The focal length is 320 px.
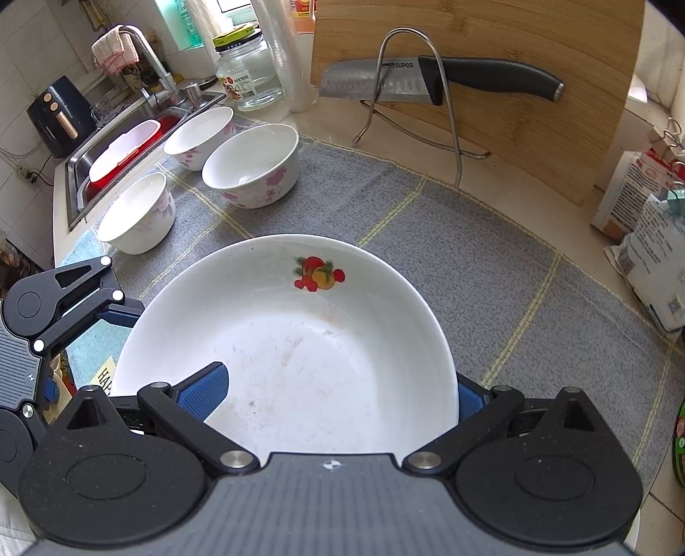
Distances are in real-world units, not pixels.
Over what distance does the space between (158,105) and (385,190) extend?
693 mm

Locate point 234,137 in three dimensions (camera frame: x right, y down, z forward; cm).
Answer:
(-11.3, -18.1, 32.8)

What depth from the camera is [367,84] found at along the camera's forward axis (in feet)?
0.944

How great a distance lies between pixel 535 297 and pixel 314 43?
0.384m

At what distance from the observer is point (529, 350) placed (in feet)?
0.637

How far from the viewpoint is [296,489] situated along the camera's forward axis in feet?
0.157

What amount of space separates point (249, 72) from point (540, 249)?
18.91 inches

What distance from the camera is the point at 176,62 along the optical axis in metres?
0.732

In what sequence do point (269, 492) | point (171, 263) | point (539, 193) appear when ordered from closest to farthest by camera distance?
point (269, 492) → point (539, 193) → point (171, 263)

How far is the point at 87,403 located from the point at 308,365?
0.100 metres

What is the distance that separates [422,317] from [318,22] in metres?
0.389

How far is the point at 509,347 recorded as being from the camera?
19.9 cm

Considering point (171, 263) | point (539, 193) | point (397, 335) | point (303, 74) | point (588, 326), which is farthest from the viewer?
point (303, 74)

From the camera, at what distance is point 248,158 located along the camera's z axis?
1.127 feet

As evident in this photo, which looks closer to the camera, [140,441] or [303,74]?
[140,441]

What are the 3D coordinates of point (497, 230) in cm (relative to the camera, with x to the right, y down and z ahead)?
(14.6, -5.4, 24.9)

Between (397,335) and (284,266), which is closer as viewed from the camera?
(397,335)

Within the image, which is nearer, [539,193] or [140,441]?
[140,441]

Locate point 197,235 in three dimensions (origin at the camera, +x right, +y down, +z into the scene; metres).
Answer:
(-0.150, -0.065, 0.331)

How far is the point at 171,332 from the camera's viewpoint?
156 mm

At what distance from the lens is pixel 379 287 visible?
0.142 metres

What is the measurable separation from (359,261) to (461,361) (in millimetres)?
114

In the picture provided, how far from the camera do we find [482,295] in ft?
0.735
